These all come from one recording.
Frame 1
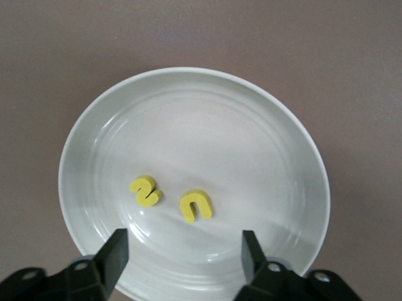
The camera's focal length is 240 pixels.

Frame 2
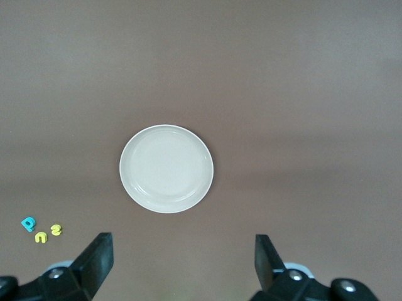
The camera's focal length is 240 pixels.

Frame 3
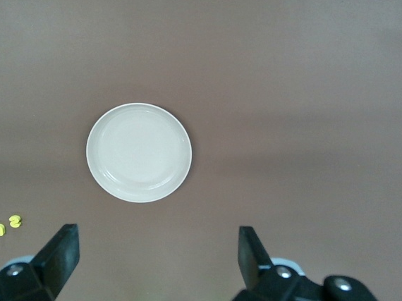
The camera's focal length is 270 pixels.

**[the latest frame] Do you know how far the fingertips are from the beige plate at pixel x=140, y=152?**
About 14.9 inches.

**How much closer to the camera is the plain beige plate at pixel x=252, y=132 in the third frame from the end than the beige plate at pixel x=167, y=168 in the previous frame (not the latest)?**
14.3 inches.

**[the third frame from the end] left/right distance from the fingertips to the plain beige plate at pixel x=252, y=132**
Right 1.8 inches.

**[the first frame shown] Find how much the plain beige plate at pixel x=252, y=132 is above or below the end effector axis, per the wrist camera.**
Up 2.8 inches.

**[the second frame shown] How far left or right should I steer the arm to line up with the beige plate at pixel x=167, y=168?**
Left 2.5 inches.

